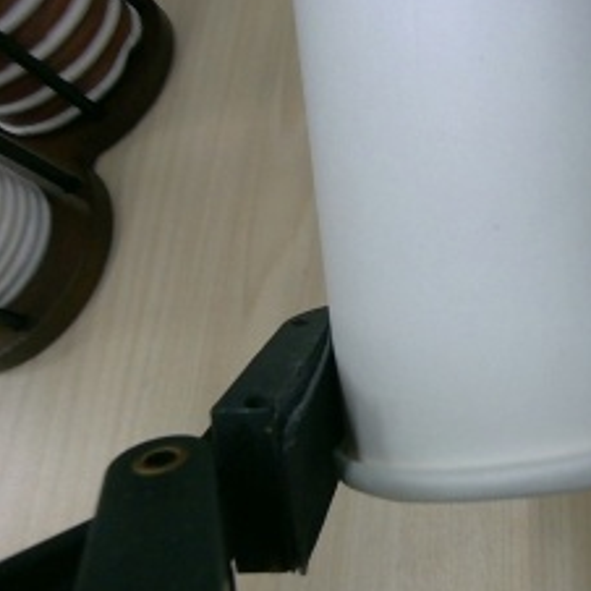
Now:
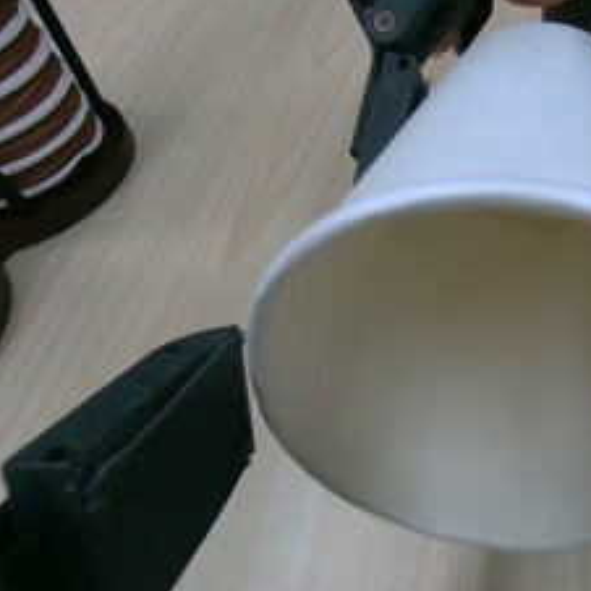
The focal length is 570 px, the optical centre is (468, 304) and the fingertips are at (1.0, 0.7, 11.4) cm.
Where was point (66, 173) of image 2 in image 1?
[120, 69]
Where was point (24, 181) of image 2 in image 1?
[87, 85]
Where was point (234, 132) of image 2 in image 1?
out of view
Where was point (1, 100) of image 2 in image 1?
[42, 6]
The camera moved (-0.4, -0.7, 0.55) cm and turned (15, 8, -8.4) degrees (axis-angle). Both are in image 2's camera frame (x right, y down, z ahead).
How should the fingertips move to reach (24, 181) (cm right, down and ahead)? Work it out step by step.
Match in image 1: (87, 85)
Lens distortion: small, but there's too little parallax to triangulate reliably
Depth ≈ 24.3 cm
Right of the camera ≈ -19.1 cm
Down from the camera ≈ -5.3 cm
From the fingertips = (right, down, depth) - fingertips = (-19.1, -5.3, 24.3) - (1.0, 0.7, 11.4) = (-20.1, -6.0, 12.9) cm
Between the fingers? no
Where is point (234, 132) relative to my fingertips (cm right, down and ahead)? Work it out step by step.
Match in image 1: out of view, so can't triangulate
Depth ≈ 29.5 cm
Right of the camera = (x - centre x) · depth / focal length = (234 - 468) · 29.5 / 570 = -12.1 cm
Down from the camera = (y - centre y) · depth / focal length = (132 - 304) · 29.5 / 570 = -8.9 cm
From the fingertips = (right, down, depth) - fingertips = (-12.1, -8.9, 29.5) - (1.0, 0.7, 11.4) = (-13.1, -9.6, 18.1) cm
Between the fingers? no
